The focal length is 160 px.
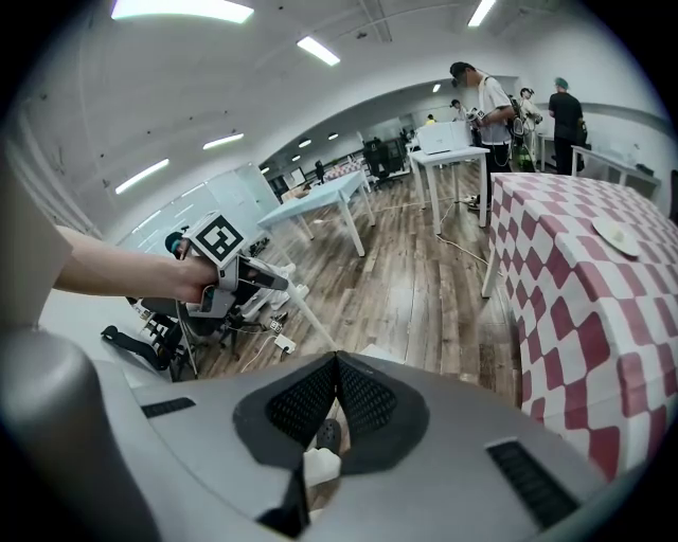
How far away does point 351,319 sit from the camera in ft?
3.92

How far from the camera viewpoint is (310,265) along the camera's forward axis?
2.06 m

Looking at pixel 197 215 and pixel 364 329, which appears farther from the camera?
pixel 197 215

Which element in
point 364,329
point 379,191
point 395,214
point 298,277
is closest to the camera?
point 364,329

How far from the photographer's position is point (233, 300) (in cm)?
24.5

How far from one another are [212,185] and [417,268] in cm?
556.8

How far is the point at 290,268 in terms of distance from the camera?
5.839 feet

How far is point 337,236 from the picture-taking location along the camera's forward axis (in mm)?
2376

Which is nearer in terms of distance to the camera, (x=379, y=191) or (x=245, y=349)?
(x=245, y=349)

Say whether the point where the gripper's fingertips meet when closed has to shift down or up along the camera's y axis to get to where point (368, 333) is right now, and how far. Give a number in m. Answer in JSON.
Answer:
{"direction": "down", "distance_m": 0.341}

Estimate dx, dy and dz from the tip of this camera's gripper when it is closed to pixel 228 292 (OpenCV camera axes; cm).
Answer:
(-17.1, -2.5, 12.8)

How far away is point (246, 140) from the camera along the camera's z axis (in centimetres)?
392.8

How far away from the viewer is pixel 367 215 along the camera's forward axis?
2534mm

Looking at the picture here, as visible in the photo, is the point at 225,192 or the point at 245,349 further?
the point at 225,192

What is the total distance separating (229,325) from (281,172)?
5886 mm

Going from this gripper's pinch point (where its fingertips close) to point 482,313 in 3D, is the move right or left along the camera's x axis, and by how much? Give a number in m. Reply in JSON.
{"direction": "right", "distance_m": 0.905}

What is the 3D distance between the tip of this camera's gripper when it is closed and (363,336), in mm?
1019

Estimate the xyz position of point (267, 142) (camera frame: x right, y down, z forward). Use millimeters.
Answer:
(-2160, -4184, 3934)

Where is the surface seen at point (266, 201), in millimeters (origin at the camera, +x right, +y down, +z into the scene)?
(-2545, -2700, 5253)

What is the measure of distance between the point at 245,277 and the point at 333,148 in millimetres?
5837

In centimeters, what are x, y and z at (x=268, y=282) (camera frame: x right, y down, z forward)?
(-12.4, 1.1, 28.0)

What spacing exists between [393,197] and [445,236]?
1.68 metres

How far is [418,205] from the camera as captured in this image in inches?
82.35

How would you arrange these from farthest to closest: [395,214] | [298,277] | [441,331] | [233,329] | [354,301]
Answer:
[395,214]
[298,277]
[233,329]
[354,301]
[441,331]

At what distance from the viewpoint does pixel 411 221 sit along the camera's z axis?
185.4 centimetres

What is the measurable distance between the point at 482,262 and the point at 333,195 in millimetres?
1354

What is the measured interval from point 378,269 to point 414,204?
1457 mm
